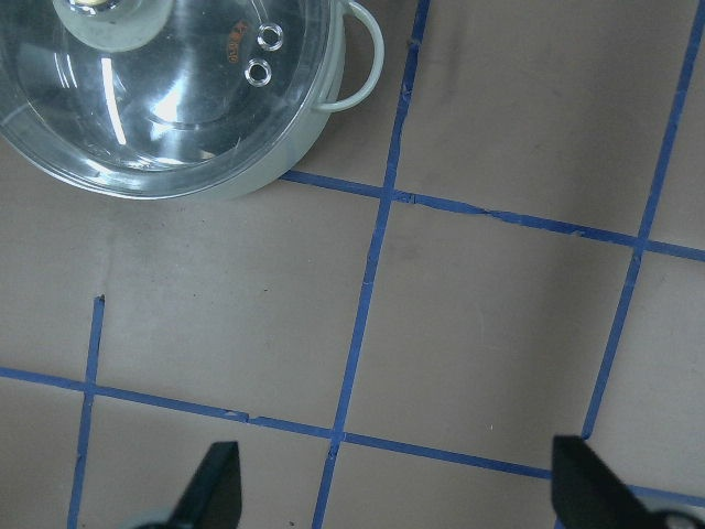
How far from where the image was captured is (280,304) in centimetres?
47.7

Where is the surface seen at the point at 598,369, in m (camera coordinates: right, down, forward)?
(0.227, 0.103, 0.481)

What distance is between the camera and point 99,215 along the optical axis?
1.531 feet

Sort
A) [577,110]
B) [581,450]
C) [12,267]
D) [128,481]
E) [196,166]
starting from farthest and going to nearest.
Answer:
[128,481] → [12,267] → [577,110] → [196,166] → [581,450]

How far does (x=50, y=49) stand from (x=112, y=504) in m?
0.42

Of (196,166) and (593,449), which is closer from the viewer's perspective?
(196,166)

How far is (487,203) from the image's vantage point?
0.46 meters

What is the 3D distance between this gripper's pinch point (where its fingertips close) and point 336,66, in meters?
0.26

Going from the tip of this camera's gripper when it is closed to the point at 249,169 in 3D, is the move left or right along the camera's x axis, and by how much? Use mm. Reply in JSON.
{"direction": "left", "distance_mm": 82}

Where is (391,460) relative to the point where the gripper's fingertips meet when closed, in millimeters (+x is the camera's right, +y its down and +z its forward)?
(21, 135, 339)

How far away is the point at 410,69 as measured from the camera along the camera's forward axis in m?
0.44

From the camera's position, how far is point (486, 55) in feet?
1.44

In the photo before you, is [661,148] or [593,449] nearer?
[661,148]

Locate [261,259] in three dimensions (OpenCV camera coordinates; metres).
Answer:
(-0.090, -0.001, 0.470)

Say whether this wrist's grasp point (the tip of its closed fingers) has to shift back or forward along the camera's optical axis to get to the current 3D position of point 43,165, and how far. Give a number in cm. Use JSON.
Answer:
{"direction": "forward", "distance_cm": 16.7}

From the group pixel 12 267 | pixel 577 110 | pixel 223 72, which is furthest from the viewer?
pixel 12 267

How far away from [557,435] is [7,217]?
22.01 inches

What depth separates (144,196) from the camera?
33.1 centimetres

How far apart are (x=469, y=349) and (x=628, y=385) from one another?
0.510 ft

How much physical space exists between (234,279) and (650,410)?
1.363 feet

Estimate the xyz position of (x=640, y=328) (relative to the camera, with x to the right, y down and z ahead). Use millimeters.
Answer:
(263, 63, 474)

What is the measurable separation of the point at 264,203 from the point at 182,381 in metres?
0.19

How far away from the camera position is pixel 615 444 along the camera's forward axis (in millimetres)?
492

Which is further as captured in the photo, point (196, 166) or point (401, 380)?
point (401, 380)

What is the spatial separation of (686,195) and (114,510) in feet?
2.06

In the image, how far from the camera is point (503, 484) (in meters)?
0.50

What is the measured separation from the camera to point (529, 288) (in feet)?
1.54
